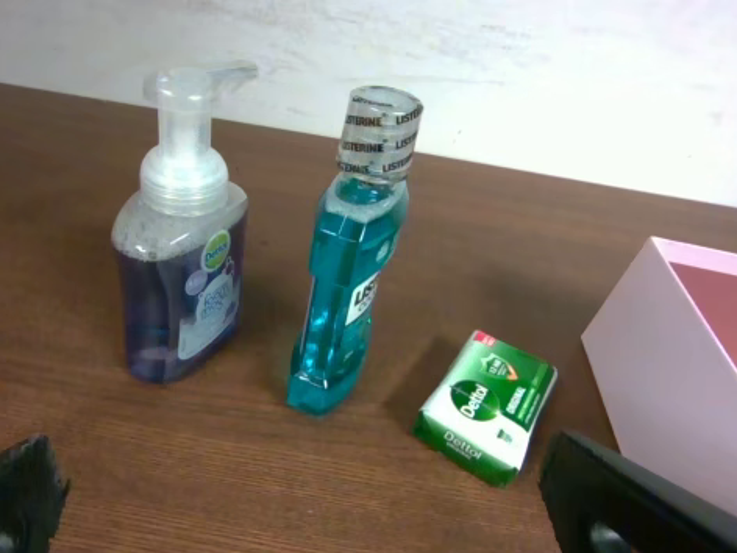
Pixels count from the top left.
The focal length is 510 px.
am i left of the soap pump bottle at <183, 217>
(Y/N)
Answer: N
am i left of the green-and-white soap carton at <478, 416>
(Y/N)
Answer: Y
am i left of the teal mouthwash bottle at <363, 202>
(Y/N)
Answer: Y
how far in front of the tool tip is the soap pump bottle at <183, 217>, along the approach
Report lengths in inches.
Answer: About 6.1 inches.
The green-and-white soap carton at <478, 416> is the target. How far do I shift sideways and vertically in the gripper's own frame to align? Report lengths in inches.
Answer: It's 3.6 inches right and 4.4 inches down.
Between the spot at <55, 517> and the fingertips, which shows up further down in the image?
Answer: In the image, the spot at <55, 517> appears further down.
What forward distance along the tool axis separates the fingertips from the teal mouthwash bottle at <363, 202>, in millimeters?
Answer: Still 136 millimeters.
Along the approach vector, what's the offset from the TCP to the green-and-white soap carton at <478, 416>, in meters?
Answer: Something like 0.143 meters.
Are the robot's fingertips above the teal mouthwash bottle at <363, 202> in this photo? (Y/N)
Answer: N.
